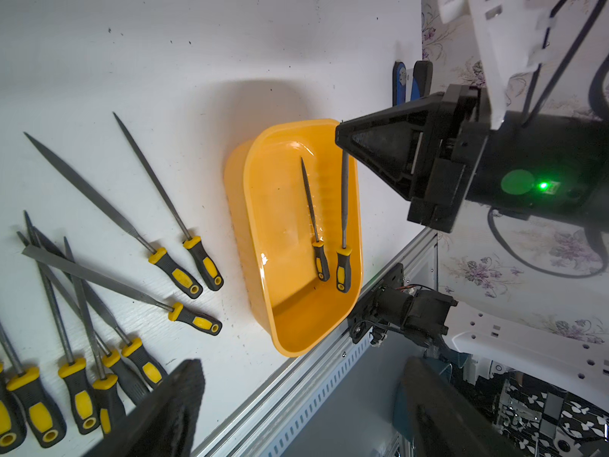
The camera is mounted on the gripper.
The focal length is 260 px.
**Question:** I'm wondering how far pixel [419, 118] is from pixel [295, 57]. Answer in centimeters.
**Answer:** 21.7 cm

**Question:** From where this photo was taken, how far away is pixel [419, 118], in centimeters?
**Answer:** 17.1 cm

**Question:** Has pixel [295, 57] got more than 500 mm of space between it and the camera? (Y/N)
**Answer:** N

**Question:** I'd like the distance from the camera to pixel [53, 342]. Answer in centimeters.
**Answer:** 20.4 cm

